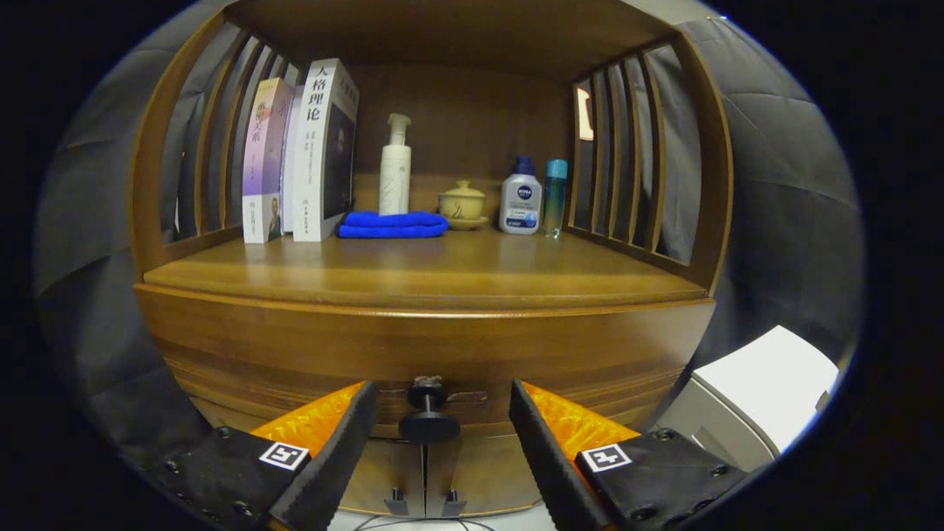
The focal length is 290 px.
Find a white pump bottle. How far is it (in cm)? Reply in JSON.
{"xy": [395, 171], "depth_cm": 36.6}
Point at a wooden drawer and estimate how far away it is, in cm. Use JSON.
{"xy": [427, 354], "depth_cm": 16.3}
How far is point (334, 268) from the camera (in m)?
0.210
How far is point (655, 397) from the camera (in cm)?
20.5
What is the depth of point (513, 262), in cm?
25.8
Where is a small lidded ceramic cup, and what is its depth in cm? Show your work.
Pixel: (462, 204)
Opposite edges: (437, 208), (486, 202)
Size in pixels = sqrt((486 - 437)^2 + (208 - 202)^2) = 49 px
Physical size ≈ 7.3 cm
Distance = focal length * physical size / size in pixels = 290 * 7.3 / 49 = 43.2 cm
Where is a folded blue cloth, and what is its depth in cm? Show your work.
Pixel: (393, 225)
Opposite edges: (339, 225), (448, 225)
Size in pixels = 448 - 339 = 109 px
Physical size ≈ 13.2 cm
Distance = focal length * physical size / size in pixels = 290 * 13.2 / 109 = 35.1 cm
